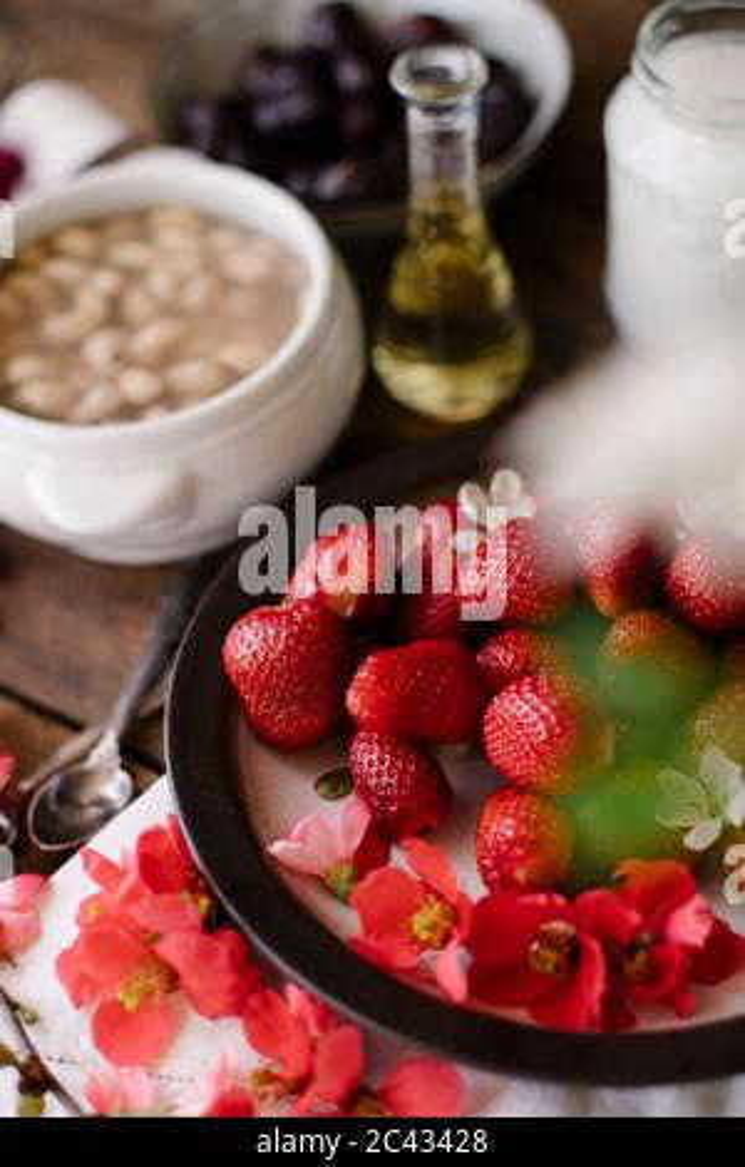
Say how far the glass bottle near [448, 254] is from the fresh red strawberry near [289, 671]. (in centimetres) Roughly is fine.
19

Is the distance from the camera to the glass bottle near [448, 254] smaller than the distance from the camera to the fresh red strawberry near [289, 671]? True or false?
False.

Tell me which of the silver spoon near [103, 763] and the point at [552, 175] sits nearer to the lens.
silver spoon near [103, 763]

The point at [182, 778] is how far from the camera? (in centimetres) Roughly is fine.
66

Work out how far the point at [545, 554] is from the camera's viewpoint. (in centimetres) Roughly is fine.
68

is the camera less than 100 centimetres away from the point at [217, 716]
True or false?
True.

